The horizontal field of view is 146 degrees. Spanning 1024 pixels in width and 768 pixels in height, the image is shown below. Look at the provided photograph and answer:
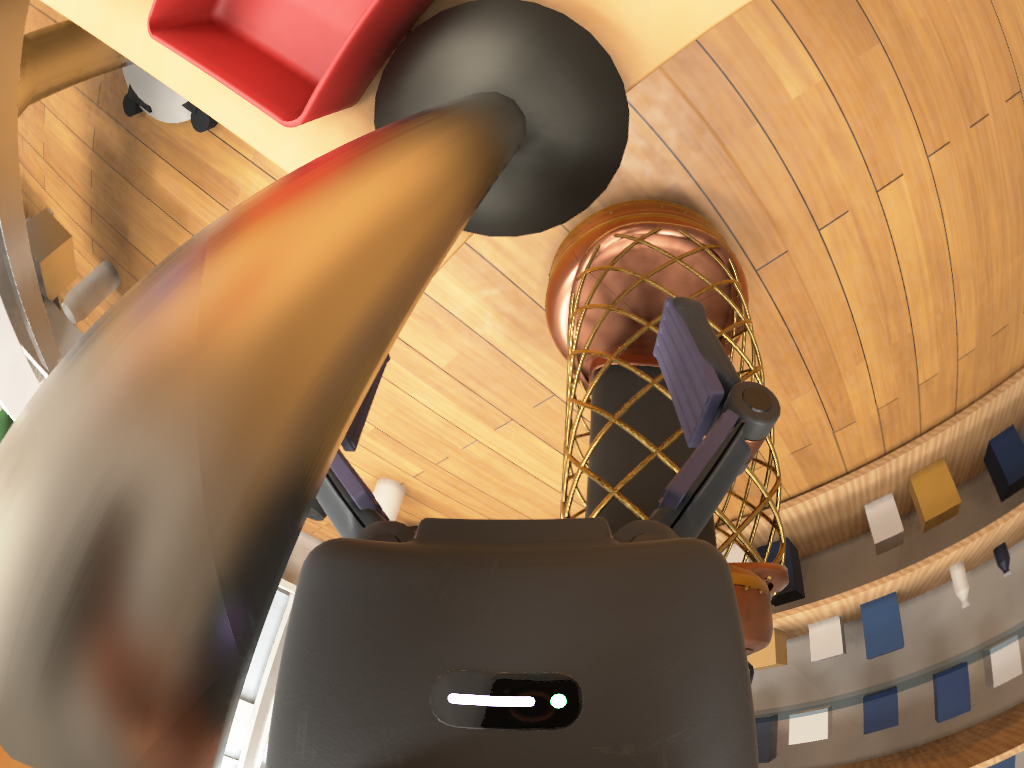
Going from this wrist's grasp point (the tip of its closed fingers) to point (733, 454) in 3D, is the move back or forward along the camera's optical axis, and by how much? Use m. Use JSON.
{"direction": "back", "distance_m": 0.049}

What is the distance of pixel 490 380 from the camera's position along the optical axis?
4.957ft

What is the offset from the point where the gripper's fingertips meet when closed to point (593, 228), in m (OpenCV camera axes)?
(0.191, -0.350, 0.762)

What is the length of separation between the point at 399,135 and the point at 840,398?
1.818 meters

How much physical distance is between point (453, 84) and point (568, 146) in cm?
5.1

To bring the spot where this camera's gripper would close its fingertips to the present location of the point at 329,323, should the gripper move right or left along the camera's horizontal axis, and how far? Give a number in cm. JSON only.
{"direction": "left", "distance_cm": 1.9}

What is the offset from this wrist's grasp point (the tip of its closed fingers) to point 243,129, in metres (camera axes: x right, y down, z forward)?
(-0.157, -0.126, 0.027)

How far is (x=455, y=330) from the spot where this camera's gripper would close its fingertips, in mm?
1254

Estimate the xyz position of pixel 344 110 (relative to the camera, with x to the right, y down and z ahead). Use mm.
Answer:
(-83, -136, 156)

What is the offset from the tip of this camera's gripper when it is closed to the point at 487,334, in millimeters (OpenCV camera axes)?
(-86, -148, 1219)

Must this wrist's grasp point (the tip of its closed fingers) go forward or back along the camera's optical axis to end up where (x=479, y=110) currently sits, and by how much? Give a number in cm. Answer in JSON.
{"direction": "back", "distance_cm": 4.3}

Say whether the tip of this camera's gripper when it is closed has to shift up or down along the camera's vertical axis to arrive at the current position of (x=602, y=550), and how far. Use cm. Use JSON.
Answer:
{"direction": "down", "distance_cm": 4.5}

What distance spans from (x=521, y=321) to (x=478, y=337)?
0.170 metres

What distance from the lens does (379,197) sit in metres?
0.045

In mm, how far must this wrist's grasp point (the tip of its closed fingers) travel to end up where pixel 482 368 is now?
1343

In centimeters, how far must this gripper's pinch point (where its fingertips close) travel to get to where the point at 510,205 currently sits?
5.9

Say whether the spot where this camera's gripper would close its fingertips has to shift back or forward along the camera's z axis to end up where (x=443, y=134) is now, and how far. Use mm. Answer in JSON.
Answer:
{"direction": "back", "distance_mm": 68}

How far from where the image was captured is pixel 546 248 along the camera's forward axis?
1.093 metres

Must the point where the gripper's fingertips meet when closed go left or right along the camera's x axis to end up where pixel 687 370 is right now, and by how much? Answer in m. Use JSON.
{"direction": "right", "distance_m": 0.048}

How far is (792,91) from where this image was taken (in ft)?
2.047
